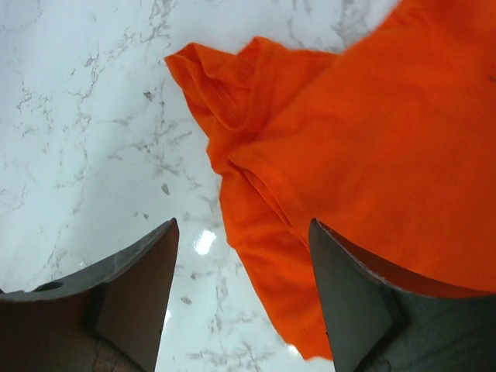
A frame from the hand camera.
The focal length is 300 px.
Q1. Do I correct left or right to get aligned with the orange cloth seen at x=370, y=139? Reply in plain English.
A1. To bring the tool in line with the orange cloth seen at x=370, y=139, nudge it right.

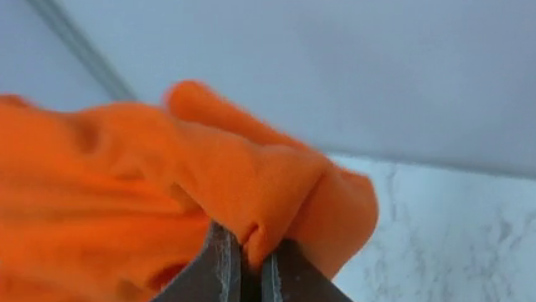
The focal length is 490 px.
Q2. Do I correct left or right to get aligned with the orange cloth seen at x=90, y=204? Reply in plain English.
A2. To bring the tool in line with the orange cloth seen at x=90, y=204, nudge it left.

